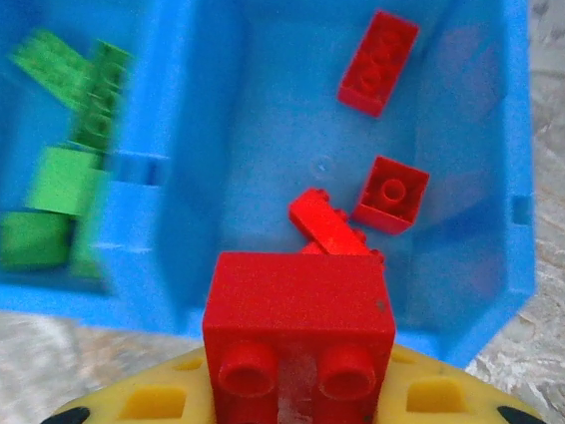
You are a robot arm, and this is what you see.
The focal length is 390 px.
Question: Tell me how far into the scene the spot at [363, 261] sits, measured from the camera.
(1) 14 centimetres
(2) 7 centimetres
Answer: (2) 7 centimetres

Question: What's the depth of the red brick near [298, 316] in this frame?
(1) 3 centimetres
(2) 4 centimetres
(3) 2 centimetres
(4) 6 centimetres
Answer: (4) 6 centimetres

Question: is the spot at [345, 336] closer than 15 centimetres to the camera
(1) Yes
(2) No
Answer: (1) Yes

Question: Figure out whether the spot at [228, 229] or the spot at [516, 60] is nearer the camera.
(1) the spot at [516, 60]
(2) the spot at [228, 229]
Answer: (1) the spot at [516, 60]

